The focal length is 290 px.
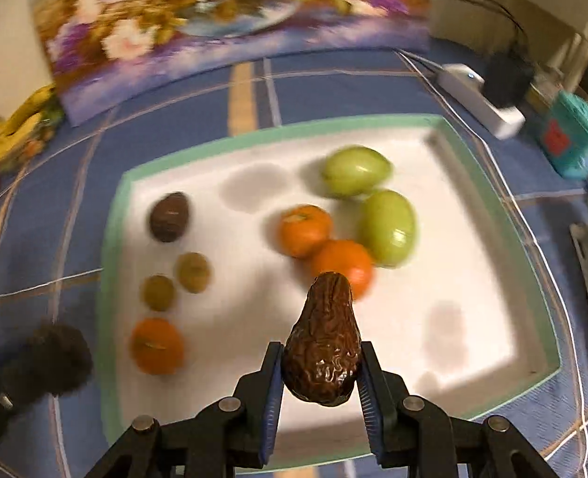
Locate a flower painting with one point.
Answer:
(206, 20)

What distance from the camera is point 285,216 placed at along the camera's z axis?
18.2 centimetres

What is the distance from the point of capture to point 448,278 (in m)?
0.175

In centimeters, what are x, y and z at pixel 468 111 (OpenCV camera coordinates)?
(20.2, -16.0, 27.4)

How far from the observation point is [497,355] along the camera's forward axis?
0.144 meters

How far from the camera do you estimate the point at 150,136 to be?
28.4cm

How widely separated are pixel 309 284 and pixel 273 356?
8.5 cm

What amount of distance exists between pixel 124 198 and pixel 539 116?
0.519 meters

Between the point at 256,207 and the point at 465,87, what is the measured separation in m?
0.283

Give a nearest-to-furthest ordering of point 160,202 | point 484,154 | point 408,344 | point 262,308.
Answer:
point 408,344 < point 262,308 < point 160,202 < point 484,154

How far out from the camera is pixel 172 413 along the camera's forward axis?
14.8cm

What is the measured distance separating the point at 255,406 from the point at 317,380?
0.026 metres

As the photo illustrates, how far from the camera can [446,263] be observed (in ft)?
0.591

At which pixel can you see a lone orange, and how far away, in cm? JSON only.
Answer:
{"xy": [157, 346], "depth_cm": 14.4}

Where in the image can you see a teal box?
(576,142)

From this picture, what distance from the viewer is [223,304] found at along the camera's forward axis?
18.2 cm

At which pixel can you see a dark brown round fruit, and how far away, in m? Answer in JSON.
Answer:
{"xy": [169, 217], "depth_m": 0.190}

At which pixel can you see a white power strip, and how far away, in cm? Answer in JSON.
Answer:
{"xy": [478, 100], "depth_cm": 25.5}

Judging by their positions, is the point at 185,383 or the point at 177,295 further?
the point at 177,295

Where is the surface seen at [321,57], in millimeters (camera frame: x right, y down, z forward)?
(32, -254, 342)

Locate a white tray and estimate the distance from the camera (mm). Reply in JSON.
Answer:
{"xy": [112, 245], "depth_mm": 191}

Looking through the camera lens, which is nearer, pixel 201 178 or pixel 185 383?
pixel 185 383

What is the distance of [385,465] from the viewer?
58 millimetres
